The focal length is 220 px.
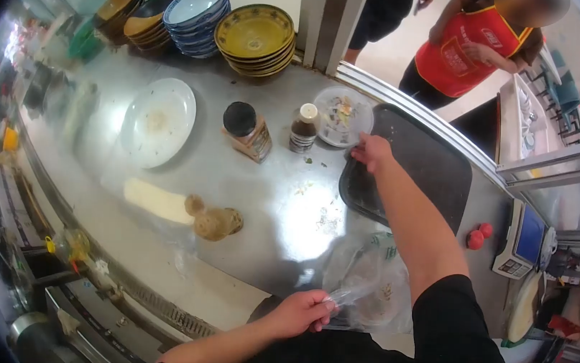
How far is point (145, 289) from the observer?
1.24m

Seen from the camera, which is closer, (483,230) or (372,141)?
(372,141)

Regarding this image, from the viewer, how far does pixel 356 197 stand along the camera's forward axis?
59.3cm

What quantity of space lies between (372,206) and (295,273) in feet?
0.93

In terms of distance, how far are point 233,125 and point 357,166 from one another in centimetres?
36.8

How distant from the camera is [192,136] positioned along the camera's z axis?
57.3 centimetres

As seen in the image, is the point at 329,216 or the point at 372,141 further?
the point at 329,216

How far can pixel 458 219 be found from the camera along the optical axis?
0.57 meters

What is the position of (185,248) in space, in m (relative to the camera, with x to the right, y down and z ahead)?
(-0.286, 0.183, 0.536)

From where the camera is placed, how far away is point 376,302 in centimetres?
47.8

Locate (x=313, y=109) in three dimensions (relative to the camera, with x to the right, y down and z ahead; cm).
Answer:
(4.1, -12.8, 38.0)

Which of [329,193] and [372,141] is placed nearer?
[372,141]

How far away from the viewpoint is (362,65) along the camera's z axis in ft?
4.31

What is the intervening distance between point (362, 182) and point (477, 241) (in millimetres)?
486

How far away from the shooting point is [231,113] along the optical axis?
38.7 centimetres

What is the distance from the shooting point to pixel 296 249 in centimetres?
57.0

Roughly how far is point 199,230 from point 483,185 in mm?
922

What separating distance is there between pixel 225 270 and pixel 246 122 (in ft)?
1.31

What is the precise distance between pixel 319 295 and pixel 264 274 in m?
0.26

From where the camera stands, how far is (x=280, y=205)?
1.911 ft

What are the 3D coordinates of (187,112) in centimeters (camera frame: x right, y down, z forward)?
(-29.9, -19.7, 57.1)
